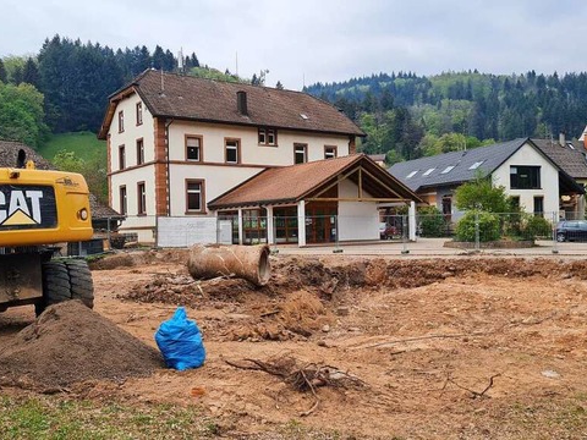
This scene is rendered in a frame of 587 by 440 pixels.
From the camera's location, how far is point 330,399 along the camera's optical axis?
6.08 m

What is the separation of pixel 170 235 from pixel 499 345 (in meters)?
20.8

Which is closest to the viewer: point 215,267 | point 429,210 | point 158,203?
point 215,267

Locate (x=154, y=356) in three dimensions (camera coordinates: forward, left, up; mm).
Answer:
(7112, 1664, -1634)

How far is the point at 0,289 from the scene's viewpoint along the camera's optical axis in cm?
817

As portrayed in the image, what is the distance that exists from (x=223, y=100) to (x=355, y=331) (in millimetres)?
27961

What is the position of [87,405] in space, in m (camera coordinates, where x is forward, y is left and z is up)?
(5.47, 1.90, -1.71)

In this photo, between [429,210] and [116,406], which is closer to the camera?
[116,406]

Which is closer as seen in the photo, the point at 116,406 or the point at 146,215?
the point at 116,406

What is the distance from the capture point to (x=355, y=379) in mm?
6683

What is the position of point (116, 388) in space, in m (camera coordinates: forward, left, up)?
(5.99, 1.78, -1.70)

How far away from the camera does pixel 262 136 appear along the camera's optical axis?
3717 cm

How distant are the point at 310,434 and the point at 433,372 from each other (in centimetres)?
307

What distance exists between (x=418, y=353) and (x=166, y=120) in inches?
1070

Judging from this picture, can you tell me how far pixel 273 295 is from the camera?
47.6 feet

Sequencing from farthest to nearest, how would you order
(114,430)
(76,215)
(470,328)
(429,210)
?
(429,210) → (470,328) → (76,215) → (114,430)

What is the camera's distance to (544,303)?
13.7 m

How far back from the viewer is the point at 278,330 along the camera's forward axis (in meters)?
10.2

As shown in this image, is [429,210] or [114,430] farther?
[429,210]

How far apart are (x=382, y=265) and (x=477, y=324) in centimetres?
719

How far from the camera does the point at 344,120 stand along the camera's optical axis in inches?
1655

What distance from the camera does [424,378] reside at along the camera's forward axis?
23.9ft

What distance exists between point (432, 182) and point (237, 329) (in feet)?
138
